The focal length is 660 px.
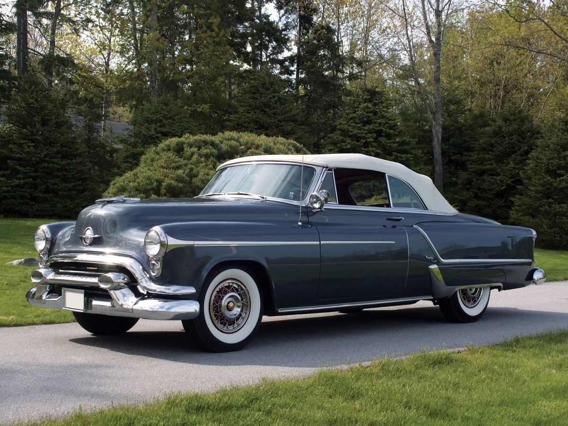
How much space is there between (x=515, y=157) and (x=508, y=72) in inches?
414

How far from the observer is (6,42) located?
35.5m

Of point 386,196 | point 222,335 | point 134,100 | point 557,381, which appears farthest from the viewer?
point 134,100

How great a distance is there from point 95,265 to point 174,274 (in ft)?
2.62

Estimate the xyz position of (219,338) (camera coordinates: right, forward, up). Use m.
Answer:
(-0.57, 5.79, -1.11)

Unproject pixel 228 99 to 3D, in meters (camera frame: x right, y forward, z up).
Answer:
(-3.23, 38.59, 6.65)

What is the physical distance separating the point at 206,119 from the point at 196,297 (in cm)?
3050

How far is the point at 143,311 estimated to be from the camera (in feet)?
17.4

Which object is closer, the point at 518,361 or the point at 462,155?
the point at 518,361

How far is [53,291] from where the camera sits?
20.0ft

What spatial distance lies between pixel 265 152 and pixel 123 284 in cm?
1065

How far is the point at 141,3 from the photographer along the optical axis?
35.2 meters

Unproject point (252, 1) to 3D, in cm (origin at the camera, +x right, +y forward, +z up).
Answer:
(-193, 4088, 1313)

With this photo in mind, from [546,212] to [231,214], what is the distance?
2315 cm

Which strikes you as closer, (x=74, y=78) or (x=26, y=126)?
(x=26, y=126)

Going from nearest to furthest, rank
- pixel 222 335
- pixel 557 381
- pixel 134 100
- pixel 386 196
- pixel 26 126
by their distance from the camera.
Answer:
pixel 557 381 → pixel 222 335 → pixel 386 196 → pixel 26 126 → pixel 134 100

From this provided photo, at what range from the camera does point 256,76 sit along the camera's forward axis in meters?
31.1

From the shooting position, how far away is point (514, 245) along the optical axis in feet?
27.8

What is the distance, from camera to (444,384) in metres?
4.71

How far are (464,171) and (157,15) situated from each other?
717 inches

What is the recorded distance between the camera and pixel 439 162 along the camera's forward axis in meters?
33.9

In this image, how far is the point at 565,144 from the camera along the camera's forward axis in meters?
26.3

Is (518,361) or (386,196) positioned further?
(386,196)
